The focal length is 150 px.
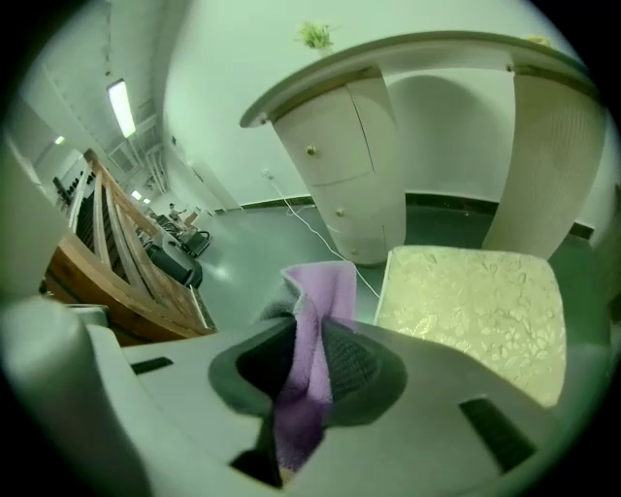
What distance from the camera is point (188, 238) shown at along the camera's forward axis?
1.918 m

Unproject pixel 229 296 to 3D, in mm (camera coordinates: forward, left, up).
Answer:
(1112, 675, -420)

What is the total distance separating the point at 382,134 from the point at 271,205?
168.2cm

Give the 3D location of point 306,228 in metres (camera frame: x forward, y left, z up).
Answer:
(1.207, 0.027, 0.153)

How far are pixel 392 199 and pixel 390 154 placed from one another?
0.158 meters

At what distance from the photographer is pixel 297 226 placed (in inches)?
50.91

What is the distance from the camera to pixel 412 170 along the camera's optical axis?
0.678m

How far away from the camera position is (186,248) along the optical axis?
197.2cm

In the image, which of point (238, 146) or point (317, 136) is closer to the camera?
point (317, 136)

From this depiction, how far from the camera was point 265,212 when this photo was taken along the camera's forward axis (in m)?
1.872

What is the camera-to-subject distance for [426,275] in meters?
0.196

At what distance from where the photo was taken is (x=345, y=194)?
0.446 meters

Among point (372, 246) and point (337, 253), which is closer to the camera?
point (372, 246)

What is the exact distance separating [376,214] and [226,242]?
6.492 ft

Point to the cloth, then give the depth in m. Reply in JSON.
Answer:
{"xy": [313, 319], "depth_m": 0.100}

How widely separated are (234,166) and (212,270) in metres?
1.291

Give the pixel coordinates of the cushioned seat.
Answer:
(474, 312)

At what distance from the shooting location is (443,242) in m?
0.604

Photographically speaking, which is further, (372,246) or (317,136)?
(372,246)
